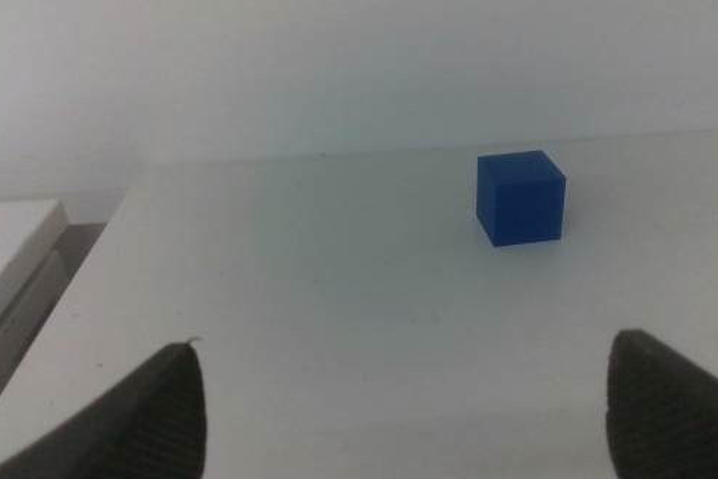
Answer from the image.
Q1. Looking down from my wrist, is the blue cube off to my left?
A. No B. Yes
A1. A.

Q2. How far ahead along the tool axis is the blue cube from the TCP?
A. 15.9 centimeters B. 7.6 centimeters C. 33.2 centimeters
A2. C.

